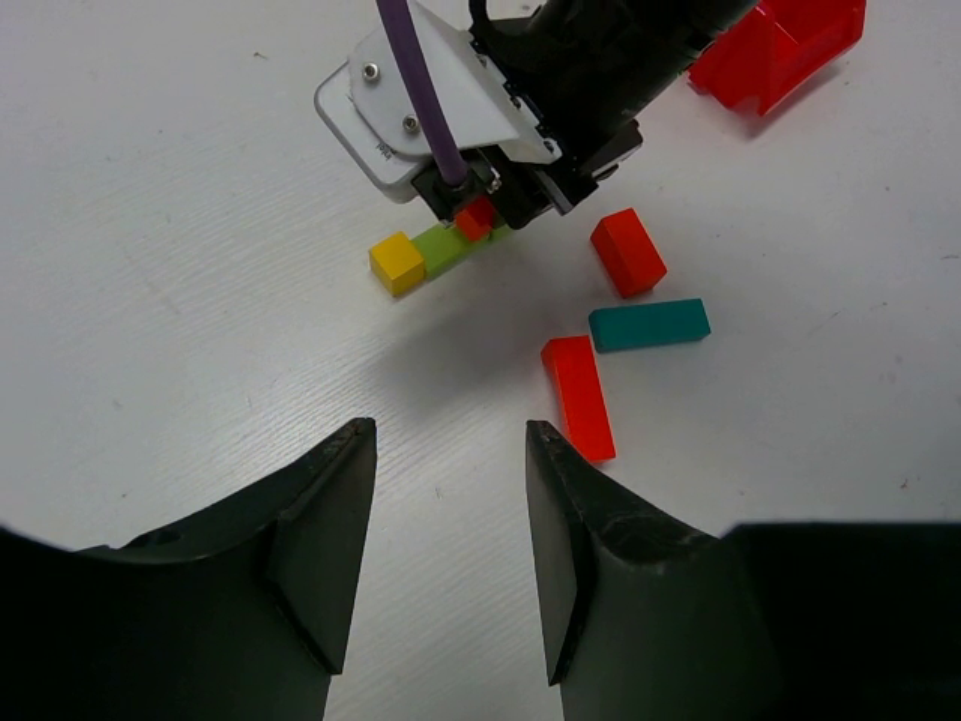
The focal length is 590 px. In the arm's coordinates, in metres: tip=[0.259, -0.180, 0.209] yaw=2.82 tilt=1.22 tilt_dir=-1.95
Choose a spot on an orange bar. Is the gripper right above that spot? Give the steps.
Orange bar: pixel (578, 395)
Where the gripper would land: (409, 509)
Offset right in the picture ≈ 0.095 m
Offset up in the picture ≈ 0.064 m
Picture right, in the arm's axes = (cos(yaw), sin(yaw)) = (cos(2.82), sin(2.82)) = (-0.949, 0.316)
Picture up, in the arm's axes = (-sin(yaw), cos(yaw)) = (-0.316, -0.949)
Move = offset right × picture right + offset up × picture up = 0.095 × (-0.949, 0.316) + 0.064 × (-0.316, -0.949) = (-0.110, -0.031) m
Target = tip + move = (0.259, -0.180) + (-0.110, -0.031) = (0.149, -0.211) m
Distance to move = √((-0.110)² + (-0.031)²) = 0.114 m
Lined up (within 0.02 m)? 0.114 ≥ 0.02, so no
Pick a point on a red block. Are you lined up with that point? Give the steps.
Red block: pixel (626, 251)
Where the gripper would land: (409, 509)
Offset right in the picture ≈ 0.131 m
Offset up in the picture ≈ 0.161 m
Picture right, in the arm's axes = (cos(yaw), sin(yaw)) = (cos(2.82), sin(2.82)) = (-0.949, 0.316)
Picture up, in the arm's axes = (-sin(yaw), cos(yaw)) = (-0.316, -0.949)
Move = offset right × picture right + offset up × picture up = 0.131 × (-0.949, 0.316) + 0.161 × (-0.316, -0.949) = (-0.175, -0.111) m
Target = tip + move = (0.259, -0.180) + (-0.175, -0.111) = (0.084, -0.291) m
Distance to move = √((-0.175)² + (-0.111)²) = 0.207 m
Lined up (within 0.02 m)? 0.207 ≥ 0.02, so no
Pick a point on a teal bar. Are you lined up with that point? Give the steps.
Teal bar: pixel (647, 323)
Where the gripper would land: (409, 509)
Offset right in the picture ≈ 0.146 m
Offset up in the picture ≈ 0.117 m
Picture right, in the arm's axes = (cos(yaw), sin(yaw)) = (cos(2.82), sin(2.82)) = (-0.949, 0.316)
Picture up, in the arm's axes = (-sin(yaw), cos(yaw)) = (-0.316, -0.949)
Move = offset right × picture right + offset up × picture up = 0.146 × (-0.949, 0.316) + 0.117 × (-0.316, -0.949) = (-0.176, -0.065) m
Target = tip + move = (0.259, -0.180) + (-0.176, -0.065) = (0.083, -0.245) m
Distance to move = √((-0.176)² + (-0.065)²) = 0.188 m
Lined up (within 0.02 m)? 0.188 ≥ 0.02, so no
